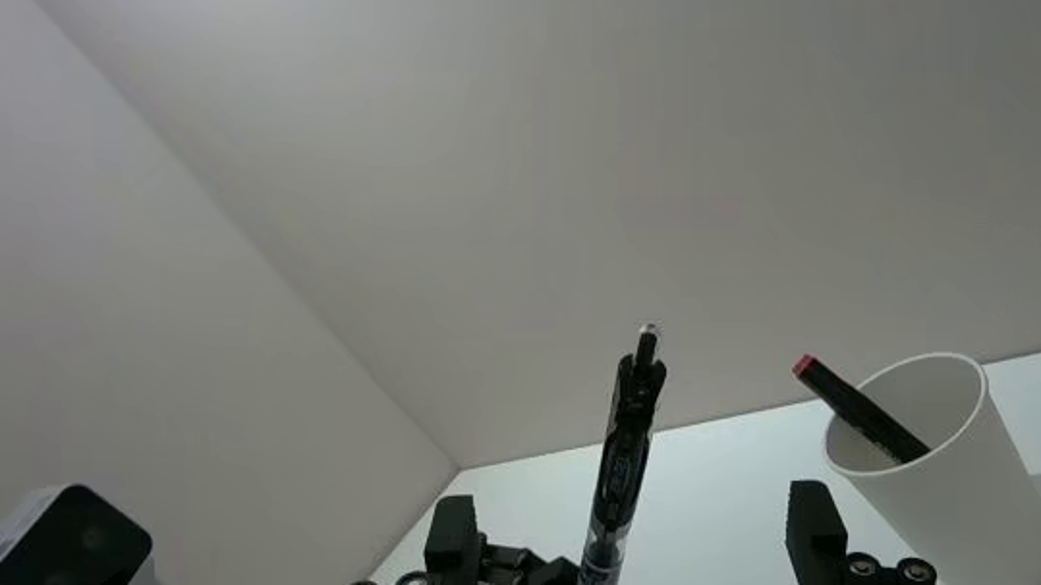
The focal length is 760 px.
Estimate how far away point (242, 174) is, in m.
0.889
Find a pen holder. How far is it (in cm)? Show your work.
Pixel: (962, 504)
Endpoints: (901, 535), (1006, 433)
Span in the image = sqrt((1006 - 901)^2 + (535 - 433)^2) = 146 px
Actual span: about 7.1 cm
Distance from the camera = focal length * actual span / span in the image = 760 * 7.1 / 146 = 37.0 cm
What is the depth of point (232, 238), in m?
0.935
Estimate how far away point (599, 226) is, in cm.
66.4
